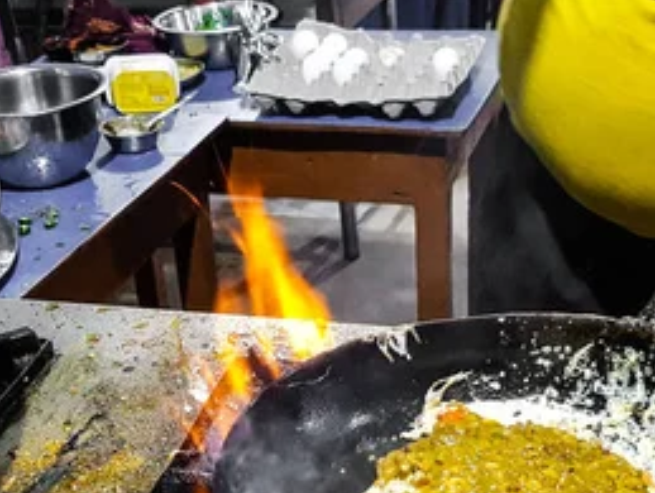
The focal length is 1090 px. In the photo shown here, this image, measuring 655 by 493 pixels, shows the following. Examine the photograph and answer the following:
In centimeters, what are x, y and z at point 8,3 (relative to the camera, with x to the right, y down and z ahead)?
(-117, -88, 414)

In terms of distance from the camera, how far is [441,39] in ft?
10.2

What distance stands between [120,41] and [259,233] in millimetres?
827

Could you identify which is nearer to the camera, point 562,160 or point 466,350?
point 466,350

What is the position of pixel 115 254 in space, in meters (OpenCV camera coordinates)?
(-0.47, 0.02, 2.41)

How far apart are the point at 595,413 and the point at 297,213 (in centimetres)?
351

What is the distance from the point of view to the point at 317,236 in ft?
14.4

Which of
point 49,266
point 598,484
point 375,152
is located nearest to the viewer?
point 598,484

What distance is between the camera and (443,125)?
8.83 ft

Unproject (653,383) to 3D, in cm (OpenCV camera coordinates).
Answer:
(34, 14, 111)

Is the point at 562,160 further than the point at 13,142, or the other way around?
the point at 13,142

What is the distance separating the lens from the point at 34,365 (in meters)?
1.30

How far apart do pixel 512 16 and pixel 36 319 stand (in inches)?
32.4

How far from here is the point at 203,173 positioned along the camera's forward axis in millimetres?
2810

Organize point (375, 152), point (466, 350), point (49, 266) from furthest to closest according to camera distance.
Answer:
point (375, 152) > point (49, 266) > point (466, 350)

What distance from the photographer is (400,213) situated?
454 cm

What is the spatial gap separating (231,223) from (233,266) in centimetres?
37

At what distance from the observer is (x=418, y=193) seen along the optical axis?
2.75 metres

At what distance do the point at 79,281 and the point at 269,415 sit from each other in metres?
1.26

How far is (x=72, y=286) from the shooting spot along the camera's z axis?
221cm

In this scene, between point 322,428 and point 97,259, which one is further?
point 97,259

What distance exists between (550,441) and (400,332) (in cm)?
23

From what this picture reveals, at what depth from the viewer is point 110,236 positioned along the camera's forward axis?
2367mm
